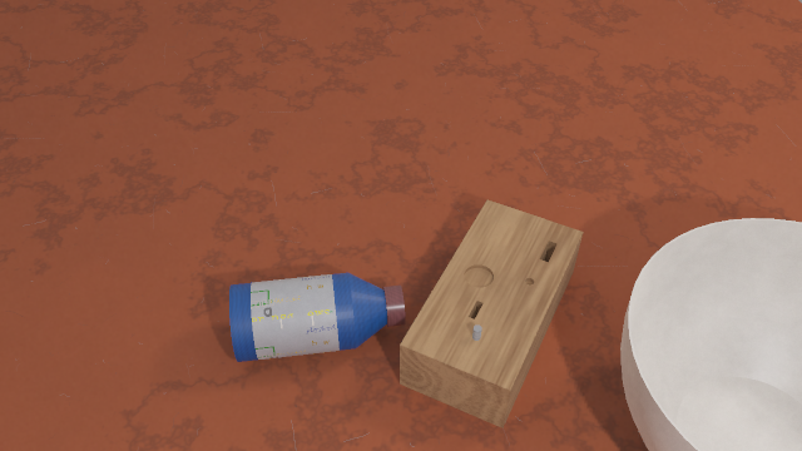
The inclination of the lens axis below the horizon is 46 deg.
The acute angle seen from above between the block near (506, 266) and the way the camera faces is 26 deg.
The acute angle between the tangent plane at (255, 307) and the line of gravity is 72 deg.
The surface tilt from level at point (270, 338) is 67 deg.
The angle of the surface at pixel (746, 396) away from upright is 90 deg.
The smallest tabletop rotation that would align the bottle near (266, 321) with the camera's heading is 82 deg.
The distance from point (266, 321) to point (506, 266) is 7 inches.
